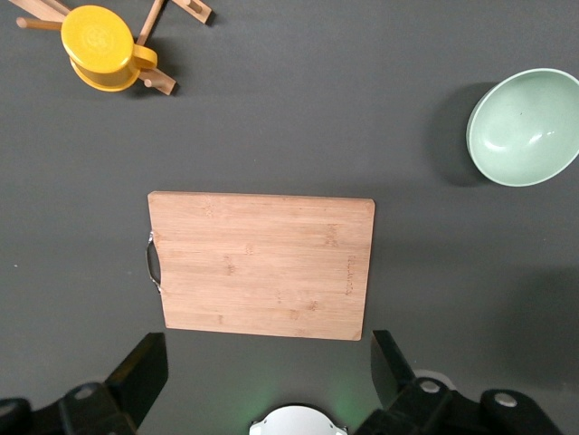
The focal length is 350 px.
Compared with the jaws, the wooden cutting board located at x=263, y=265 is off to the left.
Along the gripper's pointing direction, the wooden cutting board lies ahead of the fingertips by thirty-seven centimetres.
